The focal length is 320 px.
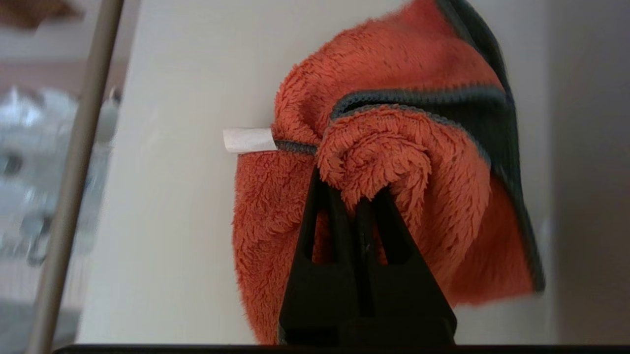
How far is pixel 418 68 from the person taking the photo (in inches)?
5.04

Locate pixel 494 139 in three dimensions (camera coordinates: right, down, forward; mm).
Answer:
(72, -17, 128)

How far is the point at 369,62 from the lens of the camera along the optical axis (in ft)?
0.419

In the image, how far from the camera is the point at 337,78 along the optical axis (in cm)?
12.9

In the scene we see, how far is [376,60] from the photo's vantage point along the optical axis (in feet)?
0.419

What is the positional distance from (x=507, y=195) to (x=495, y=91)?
0.042 meters

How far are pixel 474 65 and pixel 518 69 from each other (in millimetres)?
38

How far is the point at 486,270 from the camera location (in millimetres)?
127

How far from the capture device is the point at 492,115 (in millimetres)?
127

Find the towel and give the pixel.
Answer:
(393, 148)

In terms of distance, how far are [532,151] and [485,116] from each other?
0.041 m

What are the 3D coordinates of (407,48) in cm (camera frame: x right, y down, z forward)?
(3.7, -5.4, 12.9)

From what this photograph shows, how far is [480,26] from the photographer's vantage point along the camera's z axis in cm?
14.0

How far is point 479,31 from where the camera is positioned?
0.458 ft
